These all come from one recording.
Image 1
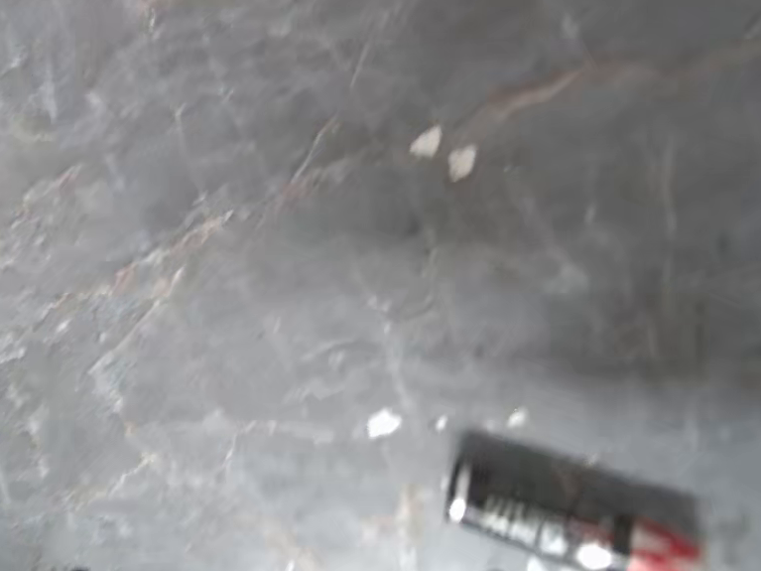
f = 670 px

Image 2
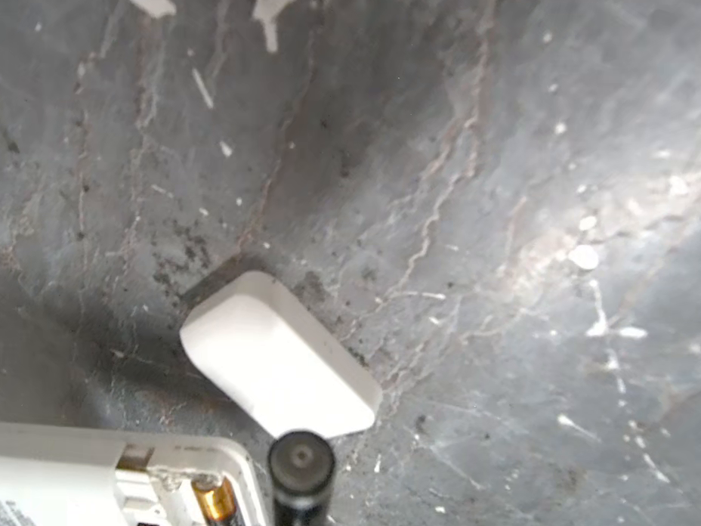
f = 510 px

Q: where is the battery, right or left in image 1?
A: right
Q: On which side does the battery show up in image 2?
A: left
